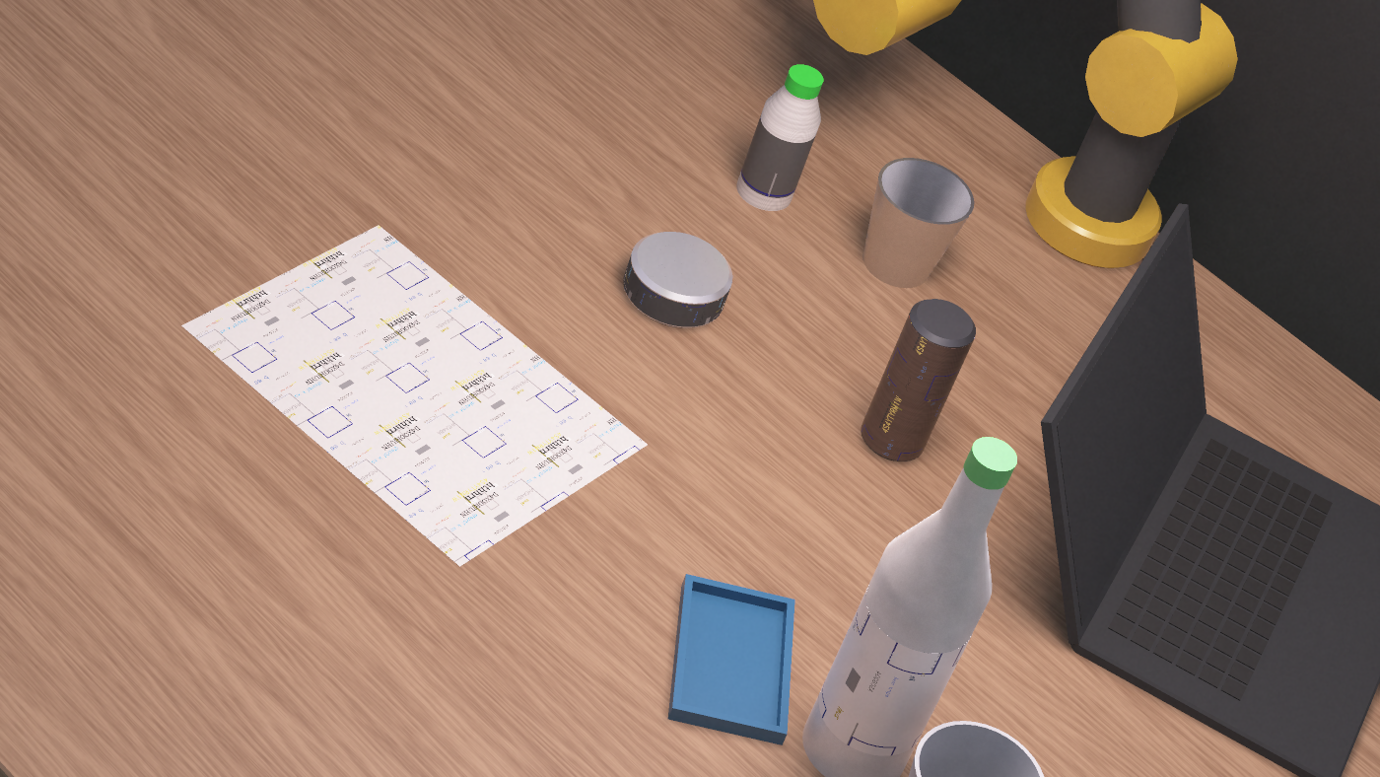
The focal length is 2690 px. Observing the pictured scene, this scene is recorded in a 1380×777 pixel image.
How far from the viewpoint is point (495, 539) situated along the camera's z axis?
6.403 ft

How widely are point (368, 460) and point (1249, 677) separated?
2.235ft

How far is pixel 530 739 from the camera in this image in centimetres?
182.9

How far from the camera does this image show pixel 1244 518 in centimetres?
216.3

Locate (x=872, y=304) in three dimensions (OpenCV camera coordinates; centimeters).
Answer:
(15.3, -7.1, 225.6)

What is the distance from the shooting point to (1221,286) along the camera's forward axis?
2400mm

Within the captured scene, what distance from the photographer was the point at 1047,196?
2.369 m

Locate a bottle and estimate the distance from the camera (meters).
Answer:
(910, 629), 1.760 meters

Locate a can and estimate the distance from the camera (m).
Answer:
(918, 380), 2.060 m

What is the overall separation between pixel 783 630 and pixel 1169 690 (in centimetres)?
29.7

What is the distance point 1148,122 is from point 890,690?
0.677m

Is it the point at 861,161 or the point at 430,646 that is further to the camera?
the point at 861,161

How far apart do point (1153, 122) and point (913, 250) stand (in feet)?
0.757

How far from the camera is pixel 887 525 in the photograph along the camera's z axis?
206.9 centimetres

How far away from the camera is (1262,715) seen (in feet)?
6.593

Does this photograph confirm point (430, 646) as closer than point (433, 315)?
Yes

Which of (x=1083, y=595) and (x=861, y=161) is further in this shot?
(x=861, y=161)

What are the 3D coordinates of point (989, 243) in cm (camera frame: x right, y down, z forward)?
(26.2, -12.7, 235.7)

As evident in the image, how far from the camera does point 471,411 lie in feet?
6.692
